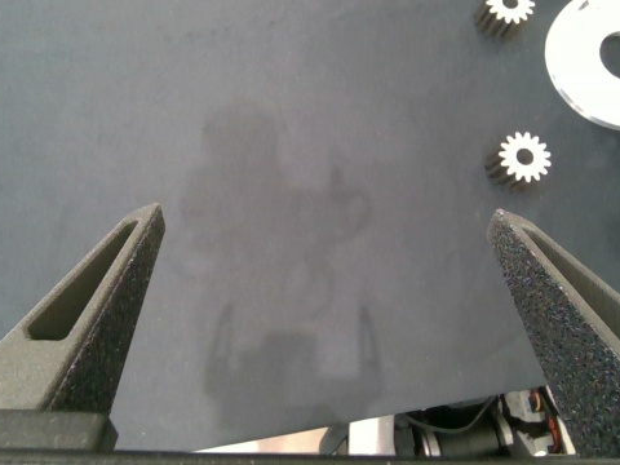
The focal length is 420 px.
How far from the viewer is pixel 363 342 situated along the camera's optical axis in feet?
1.089

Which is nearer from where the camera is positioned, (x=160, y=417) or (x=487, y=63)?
(x=160, y=417)

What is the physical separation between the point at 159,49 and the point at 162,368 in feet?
0.897

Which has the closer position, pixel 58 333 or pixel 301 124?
pixel 58 333

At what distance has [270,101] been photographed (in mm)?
365

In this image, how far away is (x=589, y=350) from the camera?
0.279ft

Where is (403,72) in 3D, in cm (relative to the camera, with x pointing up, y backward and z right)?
(14.3, -37.9, 8.4)

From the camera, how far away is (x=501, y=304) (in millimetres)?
346

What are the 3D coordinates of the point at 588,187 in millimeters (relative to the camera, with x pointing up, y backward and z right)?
(38, -370, 240)

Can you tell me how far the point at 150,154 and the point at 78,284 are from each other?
28.4 centimetres

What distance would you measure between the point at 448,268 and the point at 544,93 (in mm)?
186

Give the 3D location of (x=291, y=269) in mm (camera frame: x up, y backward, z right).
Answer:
(-30, -339, -16)

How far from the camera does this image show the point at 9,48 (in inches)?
14.03

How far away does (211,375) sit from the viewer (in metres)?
0.319

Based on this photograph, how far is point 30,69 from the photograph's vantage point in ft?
1.161

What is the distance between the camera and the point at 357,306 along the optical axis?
1.105ft

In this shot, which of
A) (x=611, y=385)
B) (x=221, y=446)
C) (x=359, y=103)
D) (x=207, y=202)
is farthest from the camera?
(x=359, y=103)

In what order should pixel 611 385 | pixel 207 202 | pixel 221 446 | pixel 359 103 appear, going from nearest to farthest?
pixel 611 385 → pixel 221 446 → pixel 207 202 → pixel 359 103

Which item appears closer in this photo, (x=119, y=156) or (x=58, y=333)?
(x=58, y=333)

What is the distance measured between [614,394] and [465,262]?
28.1cm

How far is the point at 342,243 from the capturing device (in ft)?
1.135

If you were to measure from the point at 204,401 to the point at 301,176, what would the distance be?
7.65 inches

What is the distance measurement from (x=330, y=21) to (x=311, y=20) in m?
0.017
